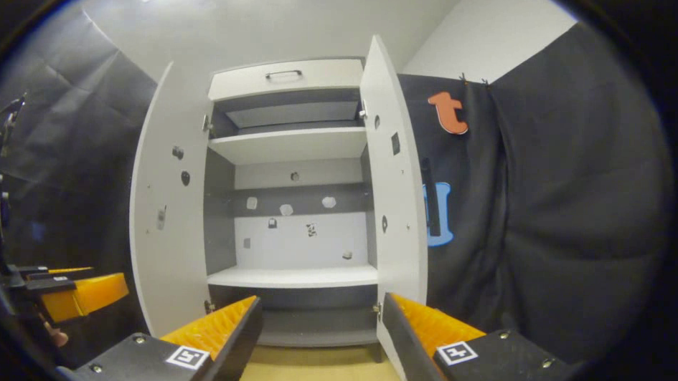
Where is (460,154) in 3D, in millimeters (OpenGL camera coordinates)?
(575, 198, -965)

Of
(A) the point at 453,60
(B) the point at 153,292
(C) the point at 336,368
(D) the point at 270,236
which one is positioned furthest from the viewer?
(A) the point at 453,60

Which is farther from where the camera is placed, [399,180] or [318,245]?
[318,245]

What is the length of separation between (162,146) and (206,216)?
0.291 meters

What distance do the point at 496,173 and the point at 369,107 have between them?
79.1 cm

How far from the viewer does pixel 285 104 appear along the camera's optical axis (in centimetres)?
67.3

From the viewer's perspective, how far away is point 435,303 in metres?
0.891

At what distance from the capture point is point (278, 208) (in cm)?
82.3

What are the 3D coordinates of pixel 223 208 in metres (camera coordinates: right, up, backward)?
(-0.385, -0.066, -0.699)

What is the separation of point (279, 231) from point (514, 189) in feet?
3.523

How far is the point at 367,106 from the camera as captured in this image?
576mm

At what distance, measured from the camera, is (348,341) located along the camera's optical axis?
20.61 inches

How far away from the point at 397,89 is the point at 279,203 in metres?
0.618

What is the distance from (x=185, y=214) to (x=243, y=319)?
456 millimetres

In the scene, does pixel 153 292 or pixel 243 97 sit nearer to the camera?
pixel 153 292

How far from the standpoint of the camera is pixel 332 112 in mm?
772

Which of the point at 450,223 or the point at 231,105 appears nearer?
the point at 231,105

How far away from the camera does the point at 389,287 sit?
0.435 metres

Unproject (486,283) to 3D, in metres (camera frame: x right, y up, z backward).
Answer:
(0.740, -0.500, -0.872)

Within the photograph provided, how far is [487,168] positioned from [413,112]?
46.4 centimetres

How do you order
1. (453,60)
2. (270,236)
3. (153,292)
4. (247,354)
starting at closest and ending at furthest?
(247,354), (153,292), (270,236), (453,60)

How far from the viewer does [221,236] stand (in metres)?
0.665

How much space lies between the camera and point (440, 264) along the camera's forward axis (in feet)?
2.975
